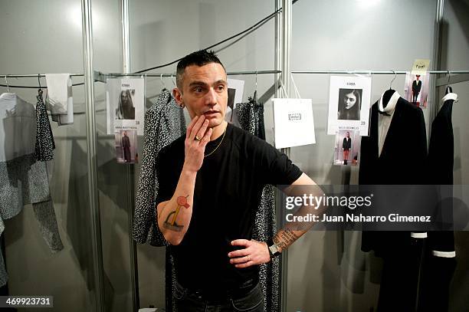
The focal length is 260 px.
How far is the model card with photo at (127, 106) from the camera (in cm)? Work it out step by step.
Edge pixels: (137, 78), (138, 135)
True size ≈ 27.0 cm
Size in the image = √((138 − 137)² + (135 − 78)²) = 57 px
Depth = focal length × true size / size in the image = 260 × 27.0 / 57 = 123.2 cm
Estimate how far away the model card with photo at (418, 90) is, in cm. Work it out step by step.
Edge pixels: (423, 73), (423, 108)
True size ≈ 16.3 cm
Size in the image = 108 − 73 = 35 px
Depth = focal length × true size / size in the image = 260 × 16.3 / 35 = 121.1 cm
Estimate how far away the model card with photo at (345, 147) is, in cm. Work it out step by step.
Edge pixels: (347, 129), (347, 165)
True size ≈ 16.7 cm
Size in the image = 165 − 129 = 36 px
Depth = focal length × true size / size in the image = 260 × 16.7 / 36 = 120.6 cm
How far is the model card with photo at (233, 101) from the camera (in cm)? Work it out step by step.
Edge pixels: (236, 79), (234, 124)
True size ≈ 21.1 cm
Size in the image = √((236 − 234)² + (124 − 79)²) = 45 px
Depth = focal length × true size / size in the image = 260 × 21.1 / 45 = 121.9 cm
